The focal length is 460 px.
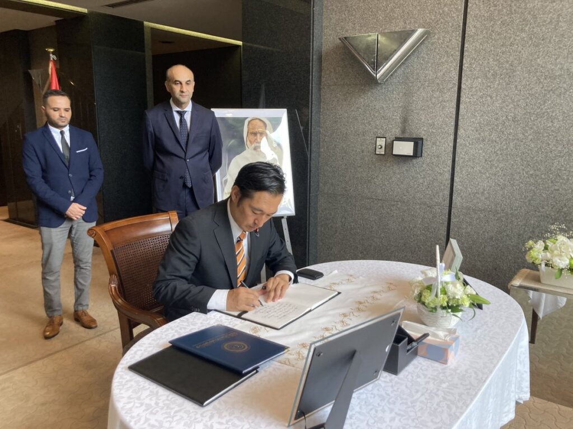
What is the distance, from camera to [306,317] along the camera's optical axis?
1530 mm

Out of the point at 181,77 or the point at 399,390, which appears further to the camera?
the point at 181,77

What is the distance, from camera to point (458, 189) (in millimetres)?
2971

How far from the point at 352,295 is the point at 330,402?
2.40 ft

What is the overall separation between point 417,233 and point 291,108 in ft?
4.43

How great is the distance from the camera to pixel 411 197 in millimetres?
3152

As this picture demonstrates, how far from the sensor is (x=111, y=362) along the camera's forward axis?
270cm

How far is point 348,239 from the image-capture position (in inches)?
137

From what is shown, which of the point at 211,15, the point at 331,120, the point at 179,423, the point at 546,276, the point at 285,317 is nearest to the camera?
the point at 179,423

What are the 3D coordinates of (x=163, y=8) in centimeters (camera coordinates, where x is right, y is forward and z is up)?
(-117, 433, 195)

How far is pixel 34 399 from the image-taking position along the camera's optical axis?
232 centimetres

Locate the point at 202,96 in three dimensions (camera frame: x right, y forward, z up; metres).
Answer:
(-1.32, 7.22, 1.86)

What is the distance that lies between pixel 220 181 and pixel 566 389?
7.81 feet

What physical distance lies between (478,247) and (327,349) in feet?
7.66

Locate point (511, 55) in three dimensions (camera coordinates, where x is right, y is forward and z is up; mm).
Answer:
(1322, 2689, 938)

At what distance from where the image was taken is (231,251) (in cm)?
175

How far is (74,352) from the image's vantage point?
2816 millimetres

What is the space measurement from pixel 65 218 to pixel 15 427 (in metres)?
1.30

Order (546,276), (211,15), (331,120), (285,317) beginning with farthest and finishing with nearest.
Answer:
(211,15) > (331,120) > (546,276) > (285,317)

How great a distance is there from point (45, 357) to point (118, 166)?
253cm

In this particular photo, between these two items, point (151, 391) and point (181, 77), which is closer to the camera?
point (151, 391)

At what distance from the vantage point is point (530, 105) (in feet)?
8.77
